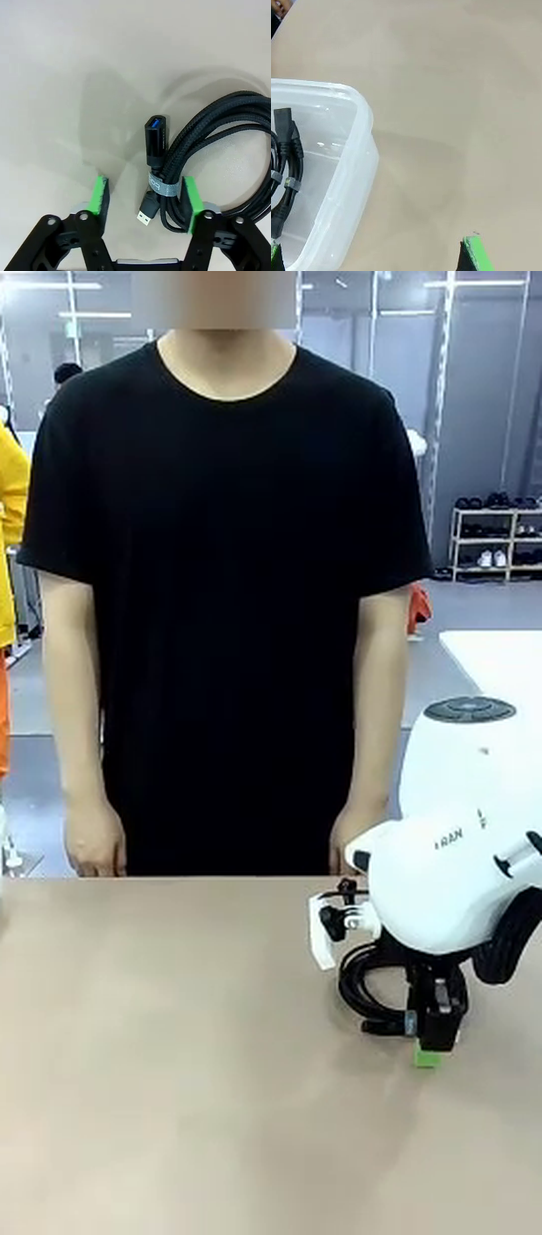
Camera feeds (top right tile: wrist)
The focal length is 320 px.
depth of point (350, 169) (cm)	29.2
the bin at (356, 128) observed depth (cm)	30.6
closest to lens, point (424, 145) or point (272, 56)	point (424, 145)
farther item, point (369, 230) vs point (429, 54)	point (429, 54)
